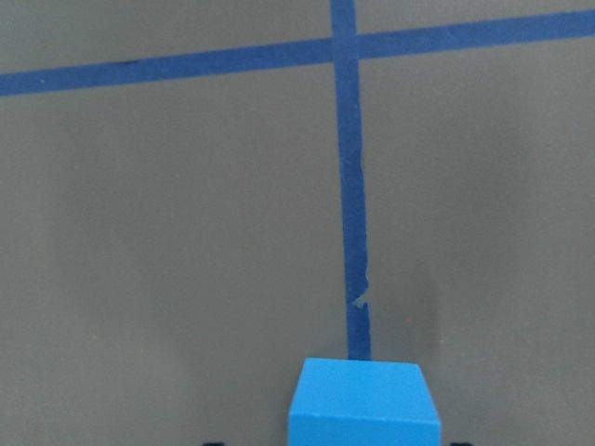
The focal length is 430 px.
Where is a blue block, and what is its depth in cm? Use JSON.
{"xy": [350, 403], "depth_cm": 13.9}
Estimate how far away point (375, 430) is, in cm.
12.9
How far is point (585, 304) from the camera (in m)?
0.170
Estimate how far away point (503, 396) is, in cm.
17.6
